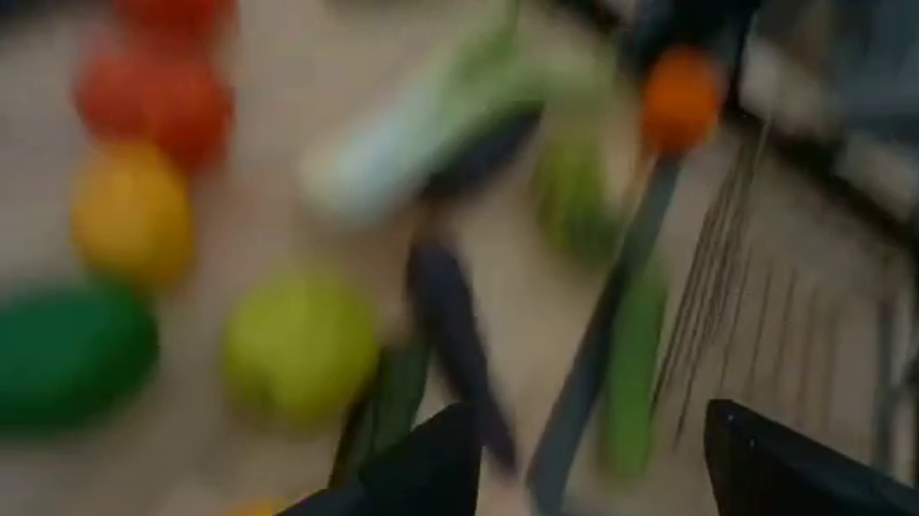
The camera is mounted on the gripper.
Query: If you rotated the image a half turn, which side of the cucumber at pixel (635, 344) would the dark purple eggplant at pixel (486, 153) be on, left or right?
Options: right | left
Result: right
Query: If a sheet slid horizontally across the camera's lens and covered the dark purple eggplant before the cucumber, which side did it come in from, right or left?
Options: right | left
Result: left
